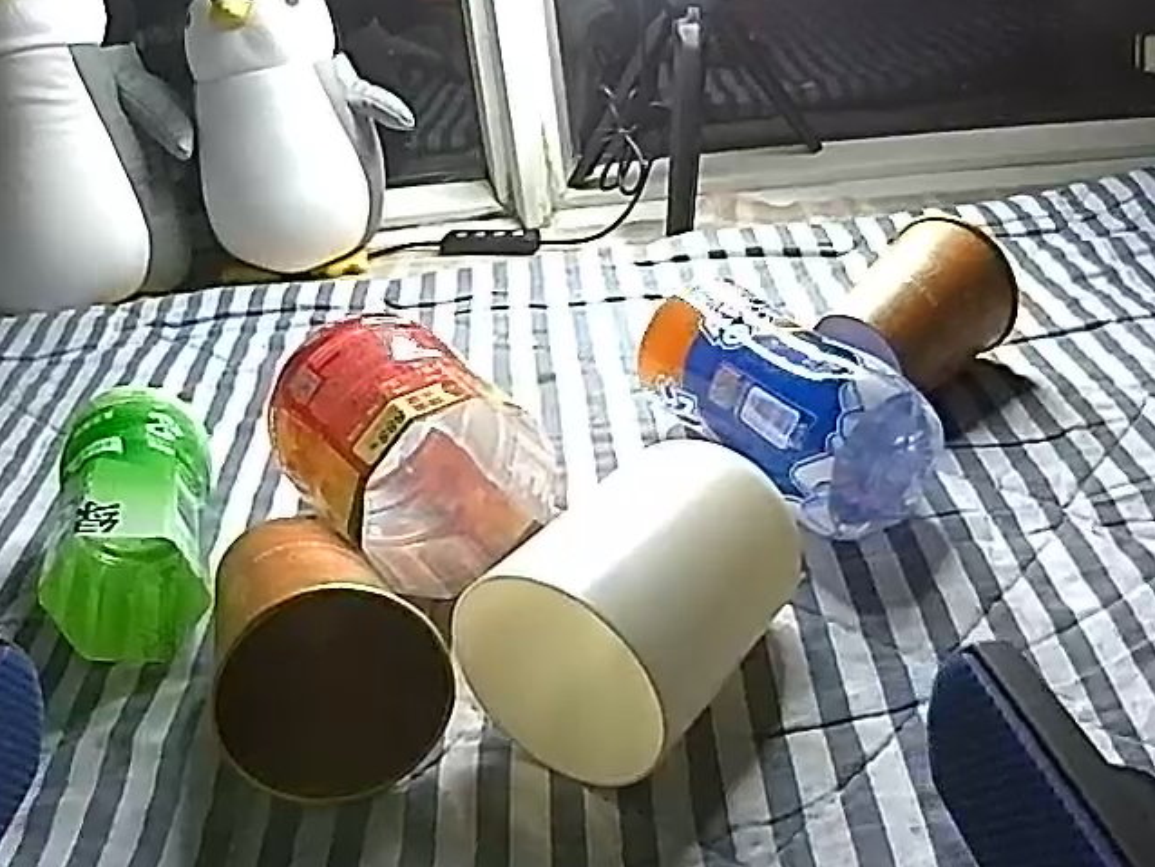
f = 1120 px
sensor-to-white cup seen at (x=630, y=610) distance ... 11.7 inches
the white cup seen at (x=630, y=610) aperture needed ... 2.8 inches
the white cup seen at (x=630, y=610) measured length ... 4.5 inches
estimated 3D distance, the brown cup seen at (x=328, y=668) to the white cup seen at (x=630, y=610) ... 4.0 inches
